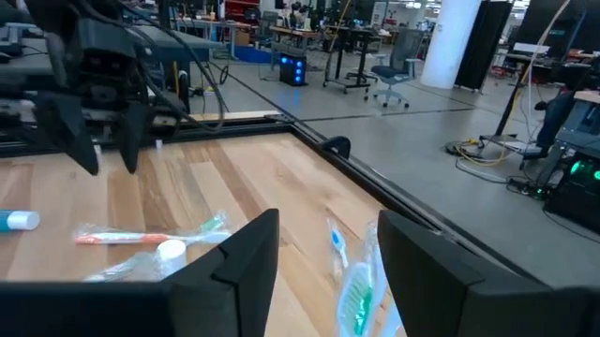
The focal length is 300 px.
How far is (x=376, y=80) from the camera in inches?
216.50

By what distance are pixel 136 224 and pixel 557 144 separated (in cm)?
318.2

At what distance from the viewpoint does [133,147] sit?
1.034ft

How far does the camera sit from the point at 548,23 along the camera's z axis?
267.5 centimetres

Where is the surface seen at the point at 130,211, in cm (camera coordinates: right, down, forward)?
(-23.8, 5.9, 42.6)

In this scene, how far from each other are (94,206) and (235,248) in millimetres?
447

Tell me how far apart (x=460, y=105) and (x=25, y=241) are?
5.67m

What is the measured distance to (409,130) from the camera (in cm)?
366.4

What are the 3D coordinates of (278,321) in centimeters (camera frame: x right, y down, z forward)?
(-2.1, 15.0, 29.9)

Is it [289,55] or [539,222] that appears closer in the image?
[539,222]

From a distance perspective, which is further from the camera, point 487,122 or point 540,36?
point 487,122

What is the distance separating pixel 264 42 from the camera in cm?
572.4

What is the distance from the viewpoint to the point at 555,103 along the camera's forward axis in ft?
9.47

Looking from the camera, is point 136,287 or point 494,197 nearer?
point 136,287

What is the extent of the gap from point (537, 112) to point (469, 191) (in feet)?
6.00

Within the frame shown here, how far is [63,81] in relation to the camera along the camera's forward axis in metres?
0.30

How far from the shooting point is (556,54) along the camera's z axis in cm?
264.8

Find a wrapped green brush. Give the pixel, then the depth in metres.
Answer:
(357, 301), 0.132 metres
